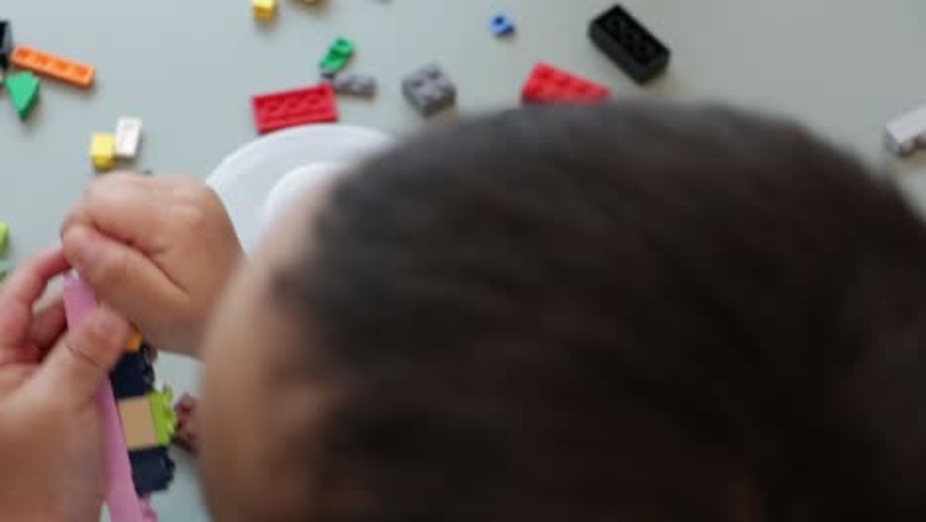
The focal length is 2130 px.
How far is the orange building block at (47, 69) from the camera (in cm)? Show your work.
Endpoints: (11, 53), (94, 79)
Physical size ~ 3.2 cm
Size in the image = sqrt((94 - 11)**2 + (79 - 53)**2) = 87 px
Depth = focal length * physical size / size in the image = 2130 * 3.2 / 87 = 78.3 cm
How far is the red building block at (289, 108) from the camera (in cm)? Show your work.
Endpoints: (253, 115), (335, 101)
Physical size ~ 3.1 cm
Size in the image = sqrt((335 - 253)**2 + (115 - 101)**2) = 83 px
Depth = focal length * physical size / size in the image = 2130 * 3.1 / 83 = 79.6 cm
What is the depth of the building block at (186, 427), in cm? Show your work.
Endpoints: (186, 392), (184, 450)
Physical size ~ 1.9 cm
Size in the image = sqrt((186 - 184)**2 + (450 - 392)**2) = 58 px
Depth = focal length * physical size / size in the image = 2130 * 1.9 / 58 = 69.8 cm
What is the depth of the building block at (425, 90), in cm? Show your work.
Endpoints: (416, 69), (442, 110)
Physical size ~ 1.8 cm
Size in the image = sqrt((442 - 416)**2 + (110 - 69)**2) = 49 px
Depth = focal length * physical size / size in the image = 2130 * 1.8 / 49 = 78.2 cm
